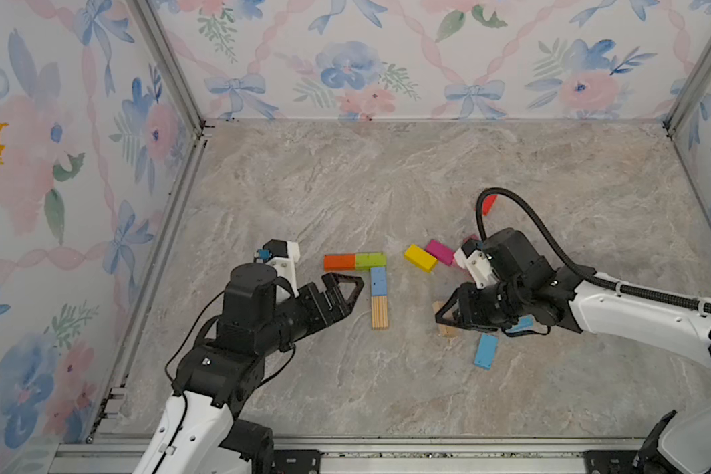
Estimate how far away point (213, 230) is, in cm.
104.1
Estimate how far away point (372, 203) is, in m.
1.087
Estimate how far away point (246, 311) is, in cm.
59.3
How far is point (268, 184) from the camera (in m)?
1.120
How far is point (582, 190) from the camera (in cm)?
111.7
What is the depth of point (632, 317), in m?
0.556
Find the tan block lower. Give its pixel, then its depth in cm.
(379, 304), 92.3 cm
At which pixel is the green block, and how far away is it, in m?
(363, 261), 0.982 m
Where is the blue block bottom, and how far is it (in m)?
(489, 345), 0.884 m
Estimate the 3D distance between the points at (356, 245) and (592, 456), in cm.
54.9
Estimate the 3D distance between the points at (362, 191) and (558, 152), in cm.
47.4
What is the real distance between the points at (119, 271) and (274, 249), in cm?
42.1
